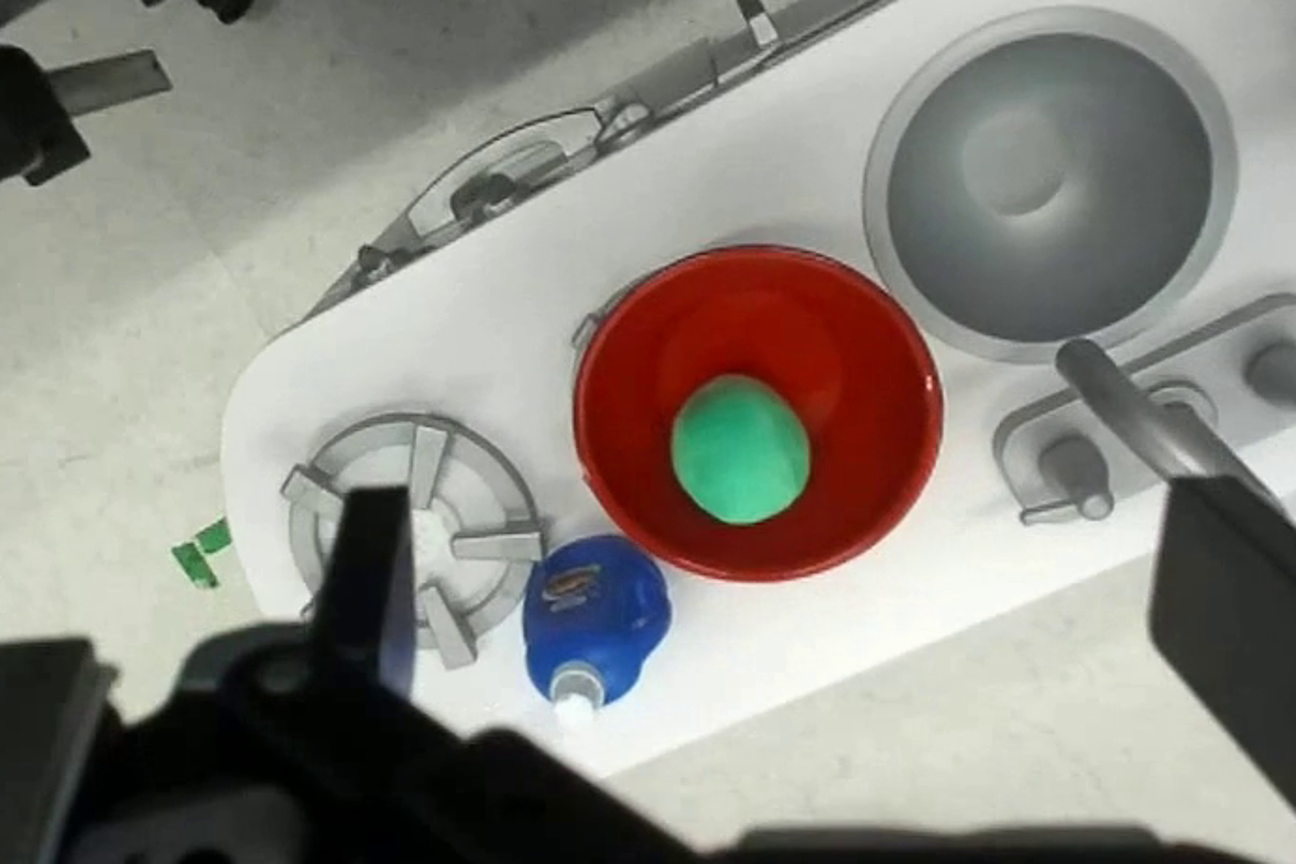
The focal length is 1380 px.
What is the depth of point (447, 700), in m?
0.757
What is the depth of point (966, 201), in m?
0.686
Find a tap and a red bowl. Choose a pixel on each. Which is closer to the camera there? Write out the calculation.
Tap: at (1175, 441), depth ≈ 55.9 cm
Red bowl: at (766, 315), depth ≈ 65.9 cm
Comparison: 55.9 < 65.9
Answer: tap
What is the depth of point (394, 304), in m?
0.711
